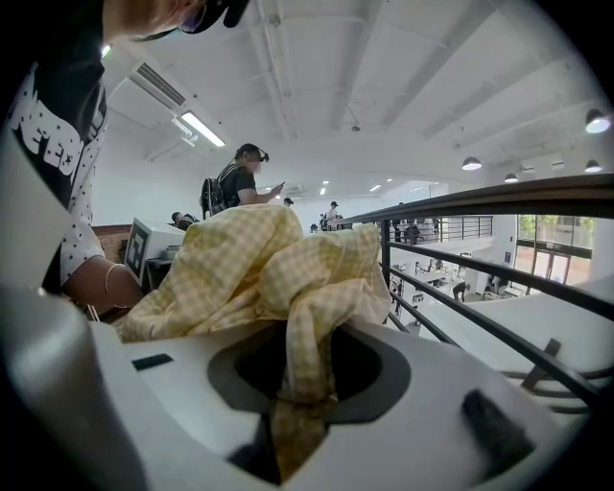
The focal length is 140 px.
Prompt: Is point column 226, row 136 further back in the scene than point column 420, row 164? (yes/no)
Response: no

Prompt: What's the z-distance of point column 189, row 153 from the camera?
Response: 2.85 m

Prompt: Could you estimate how far point column 414, row 166 is from the camera?
Response: 3.79 m

Prompt: Are the camera and point column 374, row 146 separated by more than 6.6 m? (yes/no)
Response: no

Prompt: What's the camera depth reading for point column 424, row 140?
Response: 3.39 m

